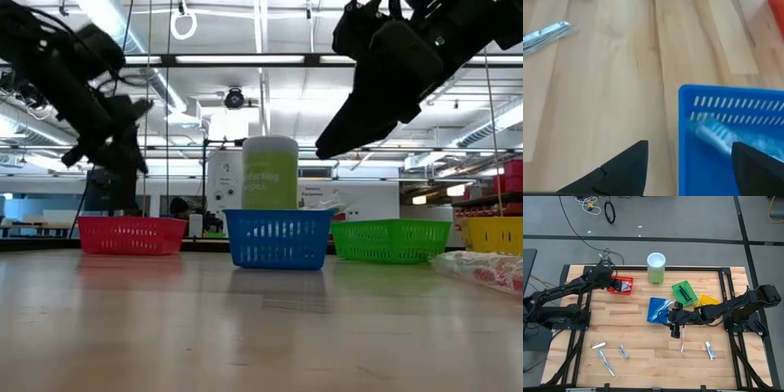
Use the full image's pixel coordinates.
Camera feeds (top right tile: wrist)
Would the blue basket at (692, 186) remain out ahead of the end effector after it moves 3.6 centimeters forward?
yes
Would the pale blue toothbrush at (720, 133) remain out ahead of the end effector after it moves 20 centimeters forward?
no
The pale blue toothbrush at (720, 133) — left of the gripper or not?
no
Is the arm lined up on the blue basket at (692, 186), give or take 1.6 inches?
no
